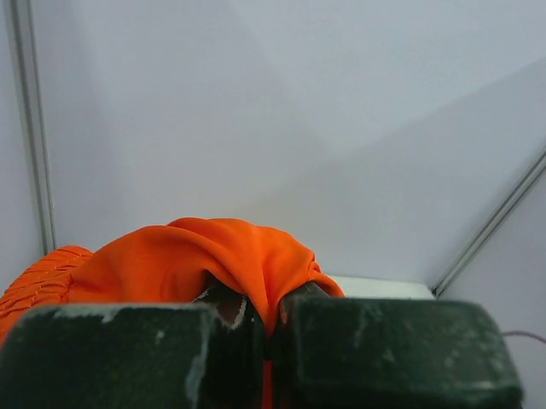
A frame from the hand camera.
What's the distance from my viewpoint to pixel [467, 169]? No need to be exact. Say it as you would aloud.
=> Eighty-six centimetres.
What's the distance from my viewpoint to pixel [338, 143]? No need to be exact. Say it as you would aloud.
=> Seventy-six centimetres.
What's the distance from my viewpoint to the cloth @ [214, 256]? No need to be exact. Say it as you would aloud.
=> Eleven centimetres.
